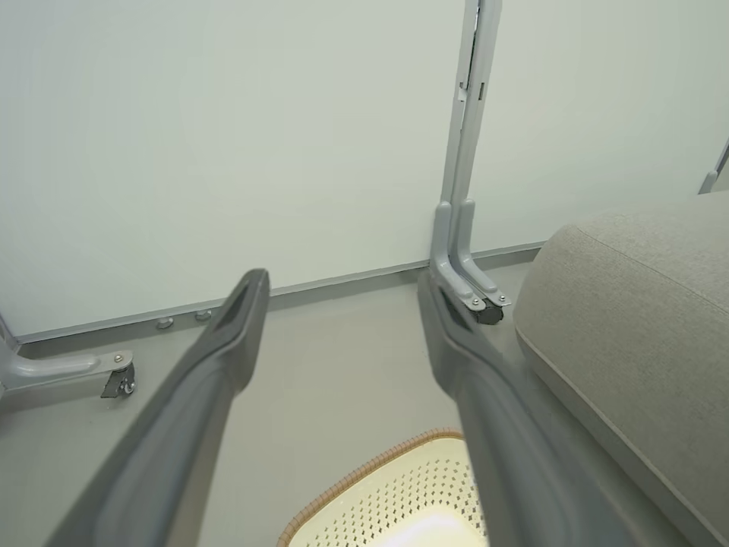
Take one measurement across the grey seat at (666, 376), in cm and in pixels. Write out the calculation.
Physical span ≈ 43.0 cm
Edges: (666, 205), (666, 513)
Span in pixels = 513 - 205 = 308 px
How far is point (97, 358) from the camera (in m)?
0.669
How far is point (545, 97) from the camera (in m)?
0.827
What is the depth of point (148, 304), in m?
0.775
